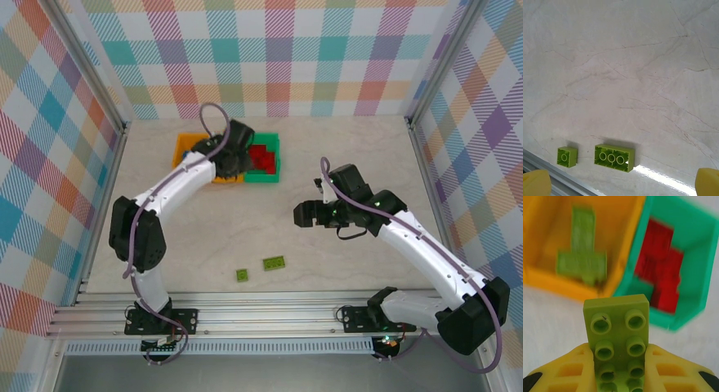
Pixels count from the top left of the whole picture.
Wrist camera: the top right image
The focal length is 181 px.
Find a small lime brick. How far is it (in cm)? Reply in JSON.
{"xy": [567, 156], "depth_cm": 32.8}
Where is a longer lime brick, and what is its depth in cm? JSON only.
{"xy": [614, 158], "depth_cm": 29.3}
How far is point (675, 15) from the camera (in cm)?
25.7
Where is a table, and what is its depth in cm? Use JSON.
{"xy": [658, 68], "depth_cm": 27.0}
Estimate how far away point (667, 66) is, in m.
0.263
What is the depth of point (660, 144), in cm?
26.8
